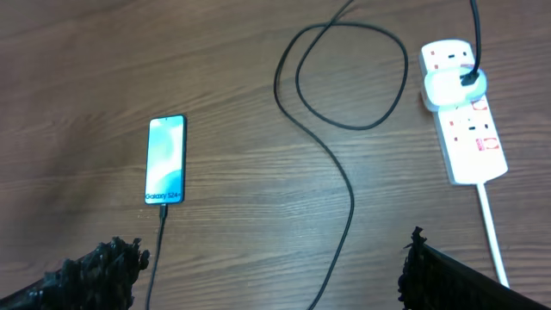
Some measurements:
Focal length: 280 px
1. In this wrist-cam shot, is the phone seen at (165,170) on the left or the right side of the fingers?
left
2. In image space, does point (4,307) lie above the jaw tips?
no
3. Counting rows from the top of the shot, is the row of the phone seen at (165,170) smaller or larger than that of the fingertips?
smaller
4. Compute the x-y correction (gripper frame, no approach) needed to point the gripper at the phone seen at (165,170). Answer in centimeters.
19.1 centimeters to the left; 16.0 centimeters down
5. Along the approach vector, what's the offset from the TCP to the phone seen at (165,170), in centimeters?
36.1 centimeters
